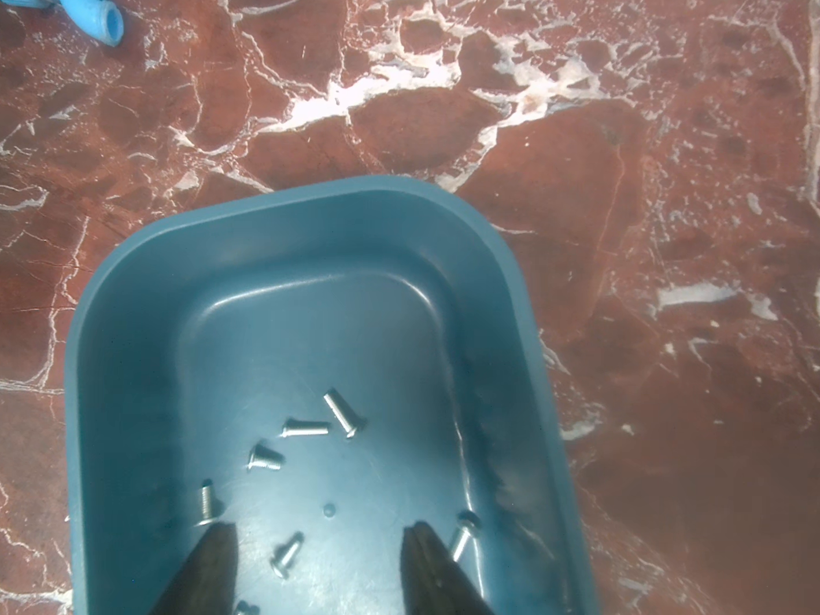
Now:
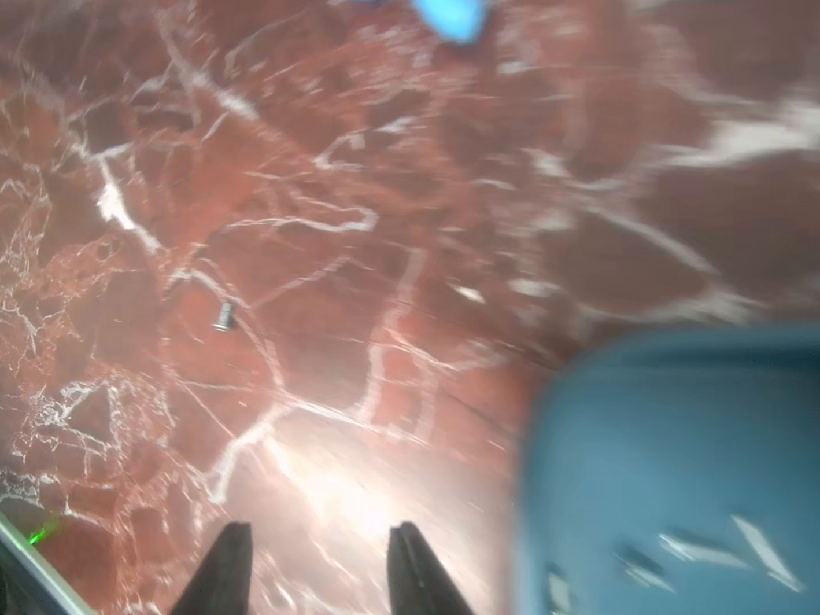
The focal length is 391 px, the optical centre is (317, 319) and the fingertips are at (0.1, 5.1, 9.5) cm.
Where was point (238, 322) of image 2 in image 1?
out of view
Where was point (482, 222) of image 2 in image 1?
[137, 188]
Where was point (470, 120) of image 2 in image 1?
[123, 105]
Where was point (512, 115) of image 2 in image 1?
[154, 101]
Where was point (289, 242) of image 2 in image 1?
out of view
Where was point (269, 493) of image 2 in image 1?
out of view
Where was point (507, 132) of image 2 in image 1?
[152, 114]
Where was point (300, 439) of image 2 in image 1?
out of view
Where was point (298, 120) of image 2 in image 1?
out of view
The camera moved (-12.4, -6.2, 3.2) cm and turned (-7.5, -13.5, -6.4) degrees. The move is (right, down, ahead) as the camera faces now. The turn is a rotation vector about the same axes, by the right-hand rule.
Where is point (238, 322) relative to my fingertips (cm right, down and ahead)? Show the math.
Same point in image 1: out of view, so can't triangulate
Depth by eye ≈ 24.4 cm
Right of the camera = (x − centre x) × depth ÷ focal length = (238 − 317) × 24.4 ÷ 391 = -4.9 cm
Down from the camera = (y − centre y) × depth ÷ focal length = (322 − 319) × 24.4 ÷ 391 = 0.2 cm
Offset = (right, down, depth) − fingertips = (-4.9, 0.2, 24.4) − (0.1, 5.1, 9.5) = (-5.0, -4.9, 14.9) cm
Between the fingers? no
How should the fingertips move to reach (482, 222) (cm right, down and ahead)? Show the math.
Same point in image 1: (137, 188)
Lens distortion: small
With the camera's turn undone = (137, 188) rotated by (7.5, 13.5, 6.4) degrees = (250, 126)
Shift in x = 250 − 482 = -232 px
Pixels from centre = 250 − 317 = -67 px
Depth = (focal length × move right − pixels from centre × move ahead) ÷ shift = (391 × (-12.4) − (-67) × 3.2) ÷ (-232) = (-4848.4 − (-214.4)) ÷ (-232) = -4634 ÷ (-232) = 20.0 cm
Right of the camera ≈ 8.5 cm
Down from the camera ≈ -4.6 cm
Offset = (right, down, depth) − fingertips = (8.5, -4.6, 20.0) − (0.1, 5.1, 9.5) = (8.4, -9.7, 10.5) cm
Between the fingers? no
